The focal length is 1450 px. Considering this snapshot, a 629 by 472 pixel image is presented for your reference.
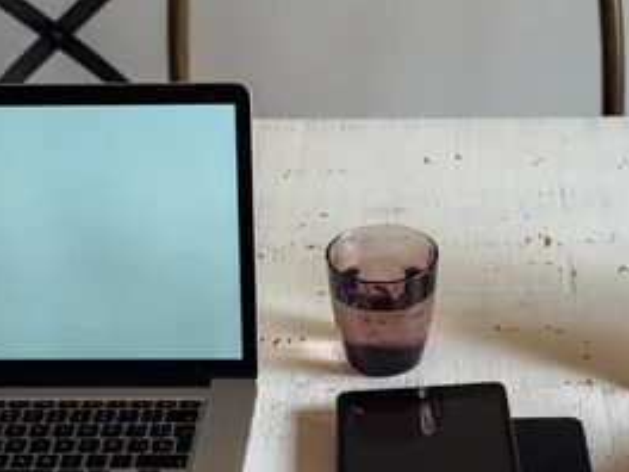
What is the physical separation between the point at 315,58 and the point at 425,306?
146 cm

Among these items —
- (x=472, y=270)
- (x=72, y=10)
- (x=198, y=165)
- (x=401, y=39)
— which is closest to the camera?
(x=198, y=165)

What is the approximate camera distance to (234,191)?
117 centimetres

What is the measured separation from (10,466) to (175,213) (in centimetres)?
24

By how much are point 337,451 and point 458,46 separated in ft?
5.10

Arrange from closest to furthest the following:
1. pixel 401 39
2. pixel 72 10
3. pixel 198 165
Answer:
1. pixel 198 165
2. pixel 72 10
3. pixel 401 39

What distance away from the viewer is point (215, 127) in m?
1.16

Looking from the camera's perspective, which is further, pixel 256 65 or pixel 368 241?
pixel 256 65

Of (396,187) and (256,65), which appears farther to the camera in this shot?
(256,65)

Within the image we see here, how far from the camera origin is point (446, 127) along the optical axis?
5.25 feet

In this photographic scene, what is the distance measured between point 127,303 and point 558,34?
1.53 meters

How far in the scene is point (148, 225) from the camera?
118cm

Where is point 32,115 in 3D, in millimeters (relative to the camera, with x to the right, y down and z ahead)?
(-225, -96, 1175)

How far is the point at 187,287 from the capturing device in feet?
3.89

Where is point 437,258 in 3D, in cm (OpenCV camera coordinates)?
(11, 2, 125)

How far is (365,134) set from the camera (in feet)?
5.24

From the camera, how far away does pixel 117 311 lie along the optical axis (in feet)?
3.92

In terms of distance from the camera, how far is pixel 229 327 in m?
1.19

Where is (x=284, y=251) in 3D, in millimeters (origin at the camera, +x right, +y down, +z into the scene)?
(-29, 15, 1419)

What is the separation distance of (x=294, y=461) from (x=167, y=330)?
153mm

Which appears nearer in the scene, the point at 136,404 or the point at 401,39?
the point at 136,404

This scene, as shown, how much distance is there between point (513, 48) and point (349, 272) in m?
1.39

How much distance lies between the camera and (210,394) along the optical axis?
1197 mm
